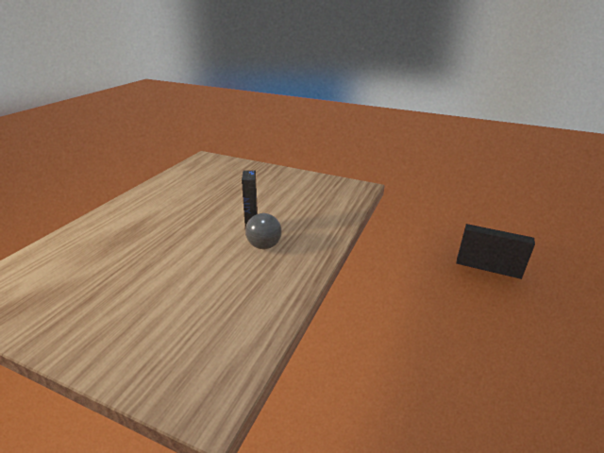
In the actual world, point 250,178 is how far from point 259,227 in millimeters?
92 millimetres
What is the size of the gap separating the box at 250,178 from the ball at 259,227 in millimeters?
7 millimetres
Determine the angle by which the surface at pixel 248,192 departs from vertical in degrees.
0 deg
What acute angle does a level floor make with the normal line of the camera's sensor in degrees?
32 deg
